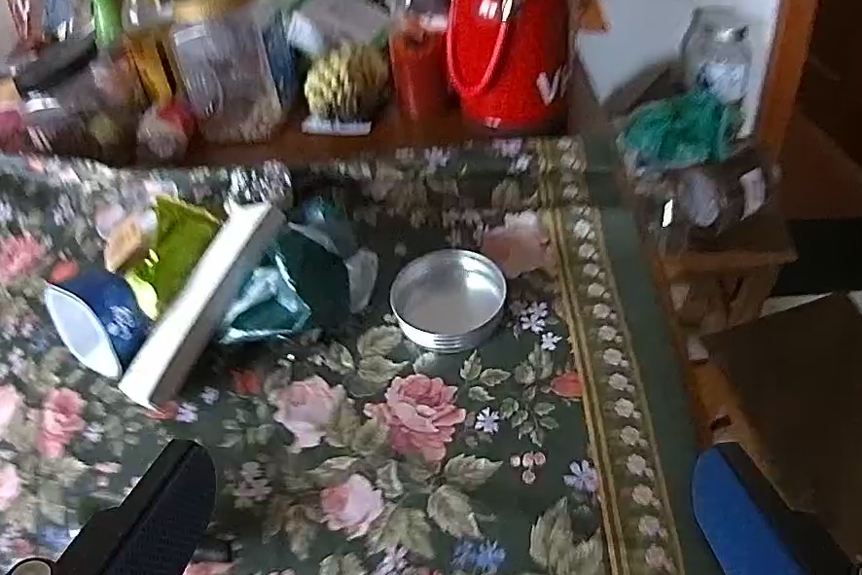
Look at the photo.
> Estimate depth: the tin. A rough figure will do.
Estimated at 39 cm.
> will need to grip the tin, how wide is it
A rough figure will do.
roughly 7 cm
